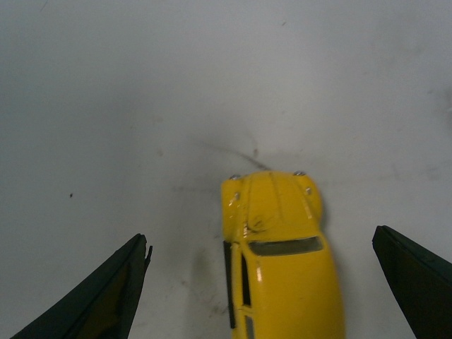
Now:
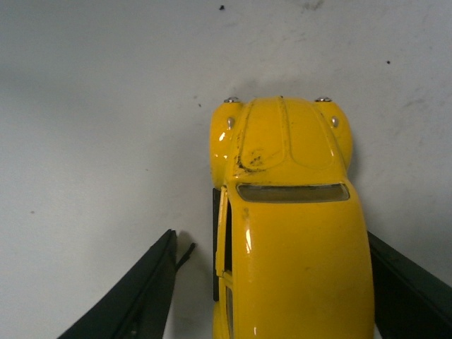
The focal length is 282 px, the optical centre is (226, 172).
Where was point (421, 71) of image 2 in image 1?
out of view
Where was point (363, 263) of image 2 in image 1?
on the gripper
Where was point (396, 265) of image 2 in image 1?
on the gripper
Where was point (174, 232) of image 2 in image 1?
on the gripper
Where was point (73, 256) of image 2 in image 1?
out of view
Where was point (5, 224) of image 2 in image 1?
out of view
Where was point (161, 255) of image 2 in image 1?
on the gripper
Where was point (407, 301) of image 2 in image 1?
on the gripper
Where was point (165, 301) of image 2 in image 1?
on the gripper
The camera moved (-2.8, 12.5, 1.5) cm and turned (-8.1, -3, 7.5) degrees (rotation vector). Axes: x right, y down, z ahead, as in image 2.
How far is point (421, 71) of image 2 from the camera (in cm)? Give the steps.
Match in image 1: out of view, so can't triangulate
Depth by eye ≈ 12.1 cm
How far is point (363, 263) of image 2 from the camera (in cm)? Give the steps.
Match in image 1: it moves with the camera, so can't triangulate
Depth by eye ≈ 7.2 cm
